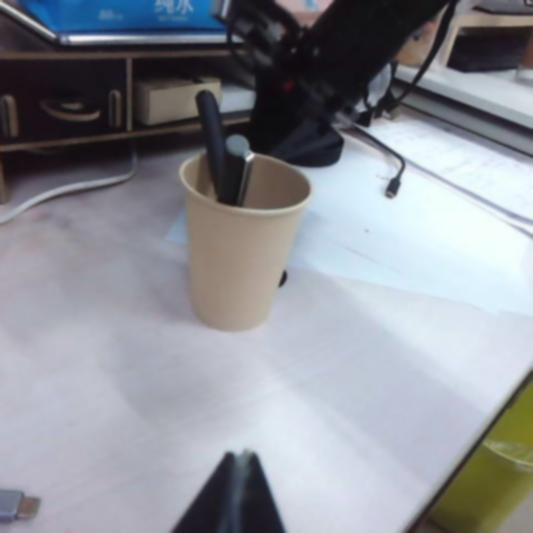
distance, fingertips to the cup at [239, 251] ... 19 cm
